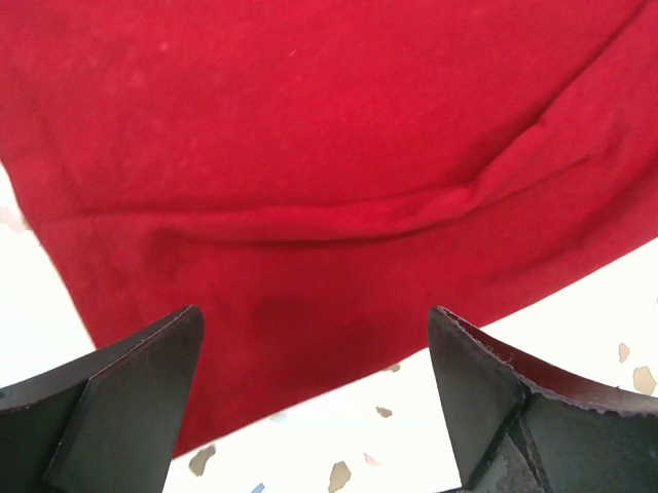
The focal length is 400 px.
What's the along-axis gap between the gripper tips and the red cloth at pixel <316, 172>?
Looks like 8.3 centimetres.
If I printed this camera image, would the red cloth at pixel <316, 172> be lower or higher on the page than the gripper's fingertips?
The red cloth at pixel <316, 172> is higher in the camera image.
